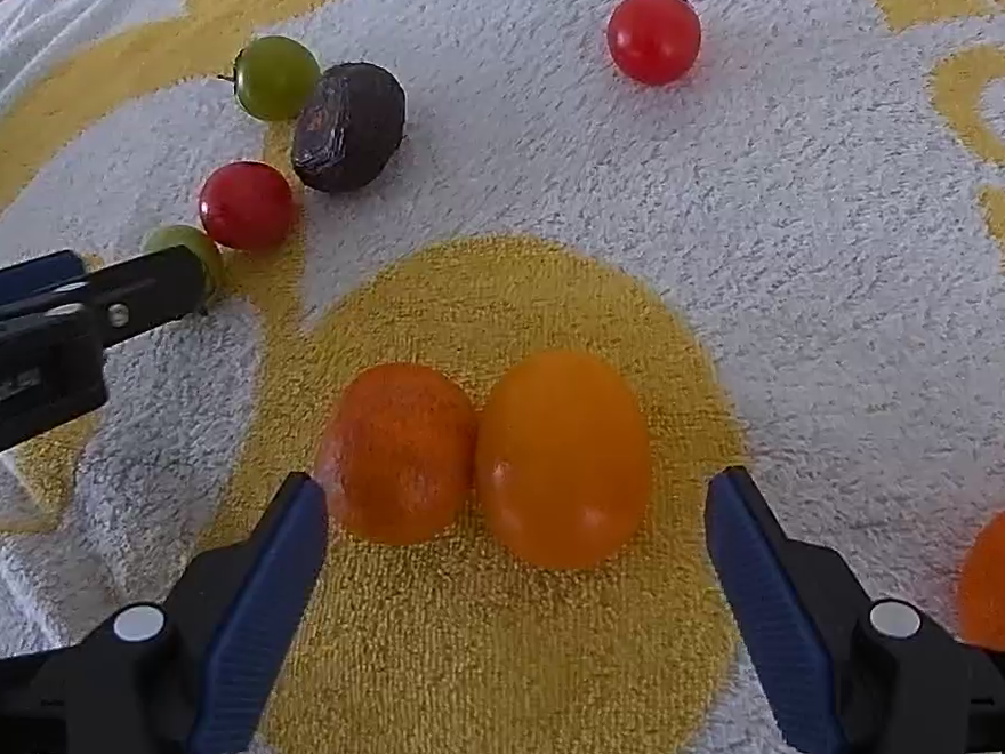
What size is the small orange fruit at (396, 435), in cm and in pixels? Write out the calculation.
True size ≈ 3.7 cm
Edges: (387, 542), (403, 364)
Size in pixels = √((403 − 387)² + (542 − 364)²) = 179 px
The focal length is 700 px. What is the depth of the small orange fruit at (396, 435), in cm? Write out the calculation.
Depth = focal length × true size ÷ size in pixels = 700 × 3.7 ÷ 179 = 14.5 cm
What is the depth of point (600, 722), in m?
0.13
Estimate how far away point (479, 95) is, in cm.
20.9
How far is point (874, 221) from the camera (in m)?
0.16
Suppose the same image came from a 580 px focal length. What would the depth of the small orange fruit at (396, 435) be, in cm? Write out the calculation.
Depth = focal length × true size ÷ size in pixels = 580 × 3.7 ÷ 179 = 12.0 cm
